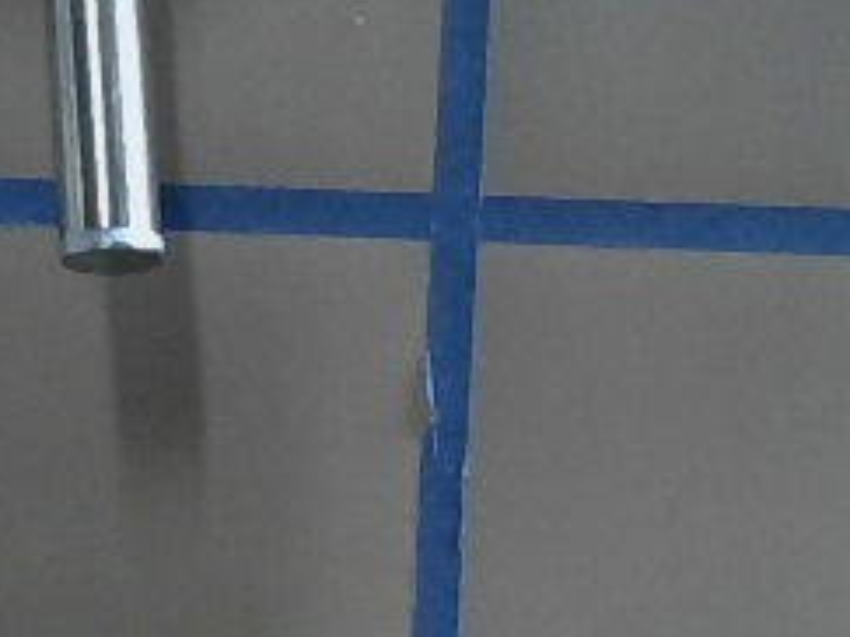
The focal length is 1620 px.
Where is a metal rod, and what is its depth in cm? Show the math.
Location: (99, 71)
Endpoints: (49, 13), (143, 8)
Size in the image = √((143 − 49)² + (13 − 8)²) = 94 px
Physical size ≈ 1.7 cm
Depth = focal length × physical size / size in the image = 1620 × 1.7 / 94 = 29.3 cm
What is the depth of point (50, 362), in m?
0.344
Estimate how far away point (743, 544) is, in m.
0.339
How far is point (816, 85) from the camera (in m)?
0.340
